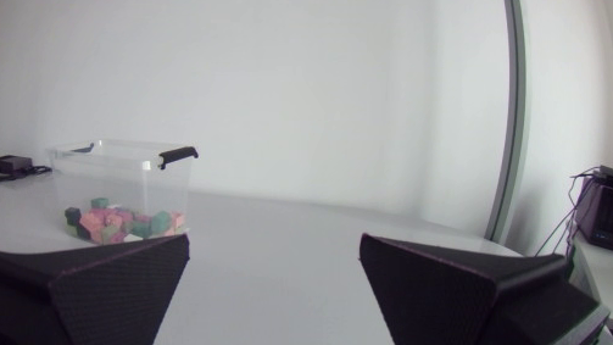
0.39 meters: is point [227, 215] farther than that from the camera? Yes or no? yes
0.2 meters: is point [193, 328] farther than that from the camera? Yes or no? yes
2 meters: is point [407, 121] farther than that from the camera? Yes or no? no
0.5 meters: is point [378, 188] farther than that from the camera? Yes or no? yes
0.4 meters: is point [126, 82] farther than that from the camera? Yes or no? yes
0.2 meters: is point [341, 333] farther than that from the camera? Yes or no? yes
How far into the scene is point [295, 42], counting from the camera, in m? about 0.731 meters
